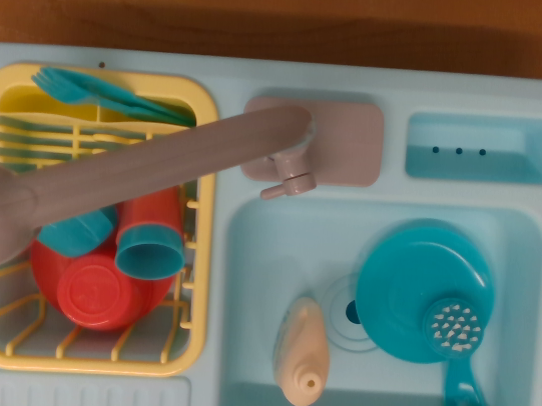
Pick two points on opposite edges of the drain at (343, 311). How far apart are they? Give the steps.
Real size ≈ 5.4 cm
Endpoints: (335, 281), (354, 351)
Size in the image = √((354 − 335)² + (351 − 281)²) = 73 px
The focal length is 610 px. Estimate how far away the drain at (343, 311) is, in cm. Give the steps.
Distance = focal length × real size / size in the image = 610 × 5.4 / 73 = 45.1 cm
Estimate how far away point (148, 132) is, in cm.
40.0
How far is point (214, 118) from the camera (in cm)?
36.8
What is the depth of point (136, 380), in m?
0.385
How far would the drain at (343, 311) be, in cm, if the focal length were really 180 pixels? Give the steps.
Distance = focal length × real size / size in the image = 180 × 5.4 / 73 = 13.3 cm
